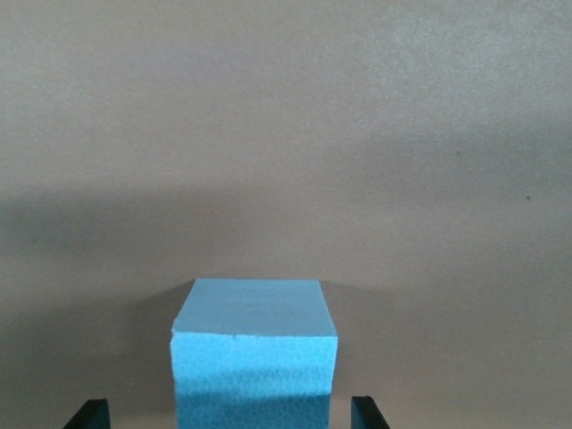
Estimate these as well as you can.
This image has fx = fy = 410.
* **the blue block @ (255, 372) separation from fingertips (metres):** 0.041
